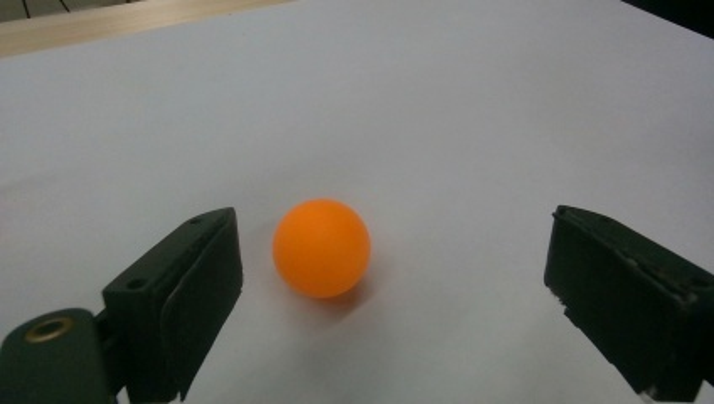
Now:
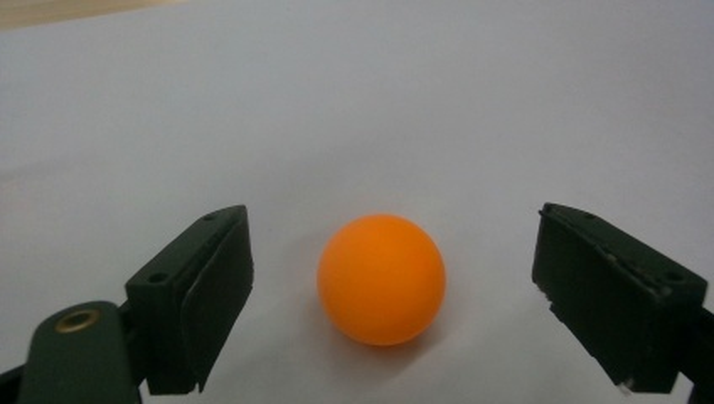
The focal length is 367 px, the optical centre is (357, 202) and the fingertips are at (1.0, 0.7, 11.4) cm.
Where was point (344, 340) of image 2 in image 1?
[297, 300]
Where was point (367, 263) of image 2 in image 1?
[309, 235]
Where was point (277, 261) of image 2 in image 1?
[243, 246]
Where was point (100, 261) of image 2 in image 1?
[94, 262]
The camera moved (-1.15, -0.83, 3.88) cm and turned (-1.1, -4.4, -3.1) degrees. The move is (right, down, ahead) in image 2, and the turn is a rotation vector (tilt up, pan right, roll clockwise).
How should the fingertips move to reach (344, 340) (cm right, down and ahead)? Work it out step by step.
In image 1: (297, 300)
Lens distortion: small
Without the rotation = (297, 300) rotated by (1.1, 4.4, 3.1) degrees = (321, 289)
Shift in y = 289 - 340 = -51 px
Pixels from centre = 289 - 202 = 87 px
Depth = (focal length × move down - pixels from centre × move ahead) / shift = (367 × (-0.83) - 87 × 3.88) / (-51) = (-304.61 - 337.56) / (-51) = -642.17 / (-51) = 12.6 cm
Right of the camera = (x - centre x) × depth / focal length = (344 - 357) × 12.6 / 367 = -0.4 cm
Down from the camera = (y - centre y) × depth / focal length = (340 - 202) × 12.6 / 367 = 4.7 cm
Offset = (right, down, depth) - fingertips = (-0.4, 4.7, 12.6) - (1.0, 0.7, 11.4) = (-1.4, 4.0, 1.2) cm
Between the fingers? no
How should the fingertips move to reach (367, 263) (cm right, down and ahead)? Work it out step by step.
In image 1: (309, 235)
Lens distortion: small
Without the rotation = (309, 235) rotated by (1.1, 4.4, 3.1) degrees = (336, 226)
Shift in y = 226 - 263 = -37 px
Pixels from centre = 226 - 202 = 24 px
Depth = (focal length × move down - pixels from centre × move ahead) / shift = (367 × (-0.83) - 24 × 3.88) / (-37) = (-304.61 - 93.12) / (-37) = -397.73 / (-37) = 10.7 cm
Right of the camera = (x - centre x) × depth / focal length = (367 - 357) × 10.7 / 367 = 0.3 cm
Down from the camera = (y - centre y) × depth / focal length = (263 - 202) × 10.7 / 367 = 1.8 cm
Offset = (right, down, depth) - fingertips = (0.3, 1.8, 10.7) - (1.0, 0.7, 11.4) = (-0.7, 1.1, -0.7) cm
Between the fingers? yes
